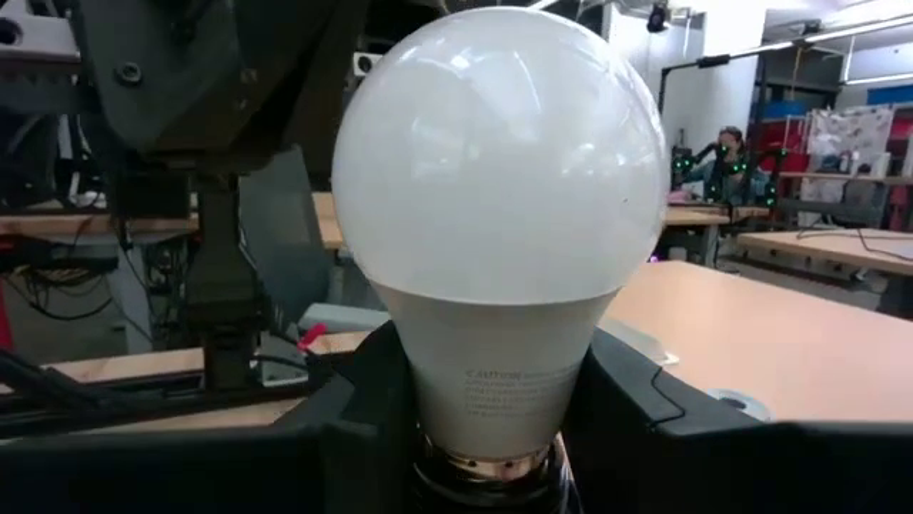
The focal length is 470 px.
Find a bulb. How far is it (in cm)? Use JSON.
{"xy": [502, 159], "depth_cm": 6.7}
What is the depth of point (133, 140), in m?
0.119
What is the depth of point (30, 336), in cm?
179.0
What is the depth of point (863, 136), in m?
3.640
